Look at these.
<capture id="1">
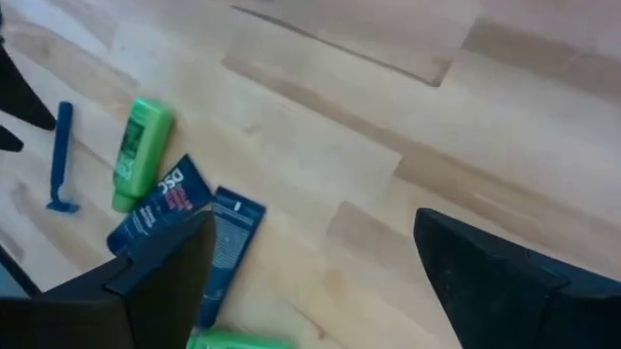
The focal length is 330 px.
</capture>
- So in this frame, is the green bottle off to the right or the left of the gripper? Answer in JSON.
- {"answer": "left"}
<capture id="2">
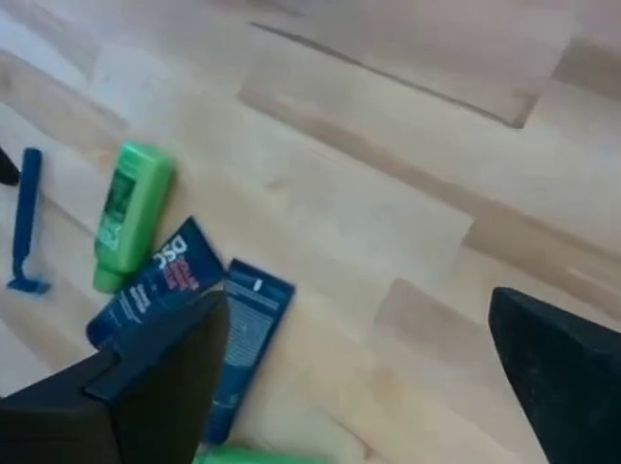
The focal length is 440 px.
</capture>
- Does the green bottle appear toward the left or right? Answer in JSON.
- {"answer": "left"}
